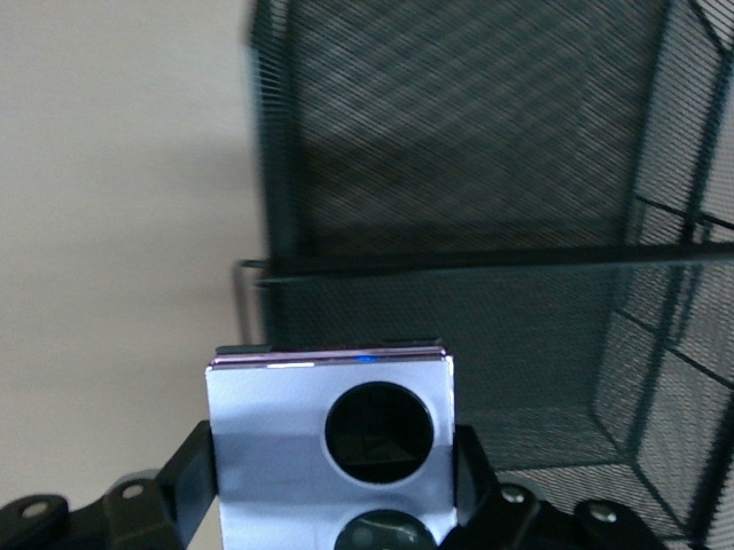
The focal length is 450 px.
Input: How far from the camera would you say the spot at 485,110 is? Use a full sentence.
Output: From the lens, the spot at 485,110 is about 29.8 cm away.
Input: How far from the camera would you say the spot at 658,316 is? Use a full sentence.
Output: From the lens, the spot at 658,316 is about 30.0 cm away.
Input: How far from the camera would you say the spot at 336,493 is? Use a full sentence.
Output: From the lens, the spot at 336,493 is about 13.8 cm away.
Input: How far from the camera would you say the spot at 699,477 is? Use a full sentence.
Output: From the lens, the spot at 699,477 is about 26.3 cm away.
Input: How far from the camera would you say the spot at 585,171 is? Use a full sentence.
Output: From the lens, the spot at 585,171 is about 31.6 cm away.
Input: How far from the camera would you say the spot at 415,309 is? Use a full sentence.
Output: From the lens, the spot at 415,309 is about 34.3 cm away.
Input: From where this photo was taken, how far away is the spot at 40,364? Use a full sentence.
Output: Judging by eye, the spot at 40,364 is 34.2 cm from the camera.
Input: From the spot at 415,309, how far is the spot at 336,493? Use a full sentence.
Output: The vector from the spot at 415,309 to the spot at 336,493 has a length of 21.5 cm.
